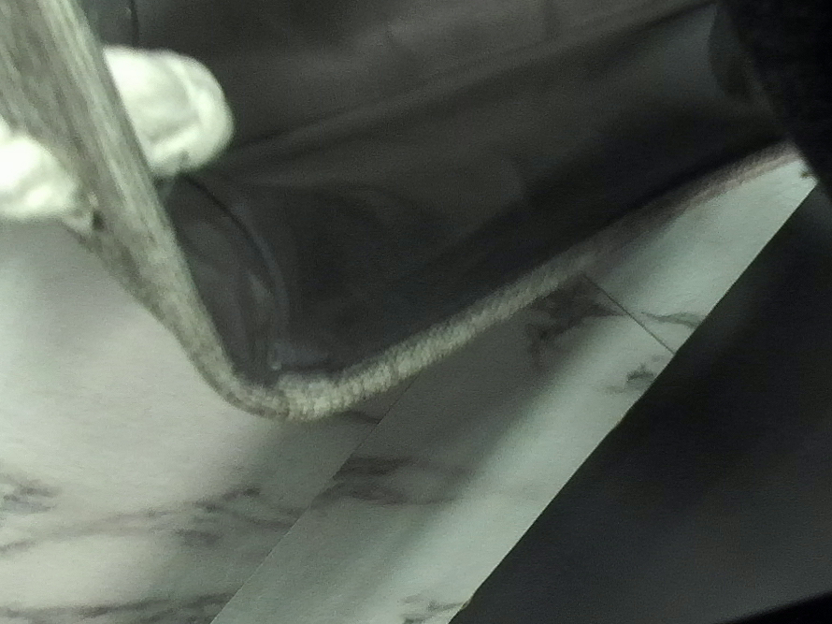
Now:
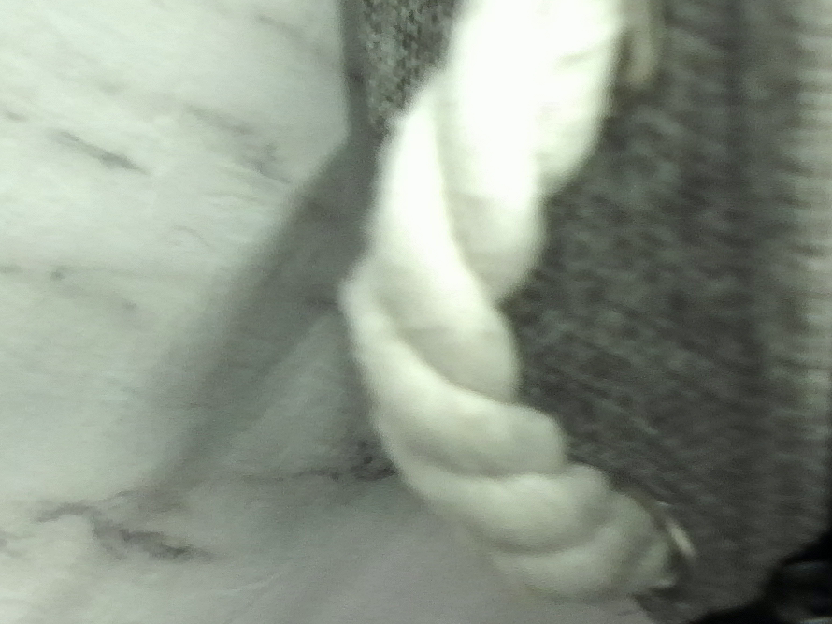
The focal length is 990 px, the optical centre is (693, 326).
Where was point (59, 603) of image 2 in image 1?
out of view
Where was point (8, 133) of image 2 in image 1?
out of view
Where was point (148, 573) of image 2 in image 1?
out of view
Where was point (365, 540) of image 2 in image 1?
out of view
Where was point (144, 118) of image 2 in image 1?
out of view
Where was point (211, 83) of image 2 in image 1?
out of view
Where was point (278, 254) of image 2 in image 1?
out of view
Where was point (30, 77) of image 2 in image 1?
out of view
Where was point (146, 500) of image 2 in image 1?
out of view
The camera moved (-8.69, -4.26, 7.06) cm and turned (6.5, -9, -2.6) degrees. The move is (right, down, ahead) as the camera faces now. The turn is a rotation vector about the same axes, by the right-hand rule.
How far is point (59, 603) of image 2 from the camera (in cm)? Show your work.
Match in image 1: out of view, so can't triangulate
Depth ≈ 18.9 cm
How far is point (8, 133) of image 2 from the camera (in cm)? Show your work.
Match in image 1: out of view, so can't triangulate
Depth ≈ 14.3 cm
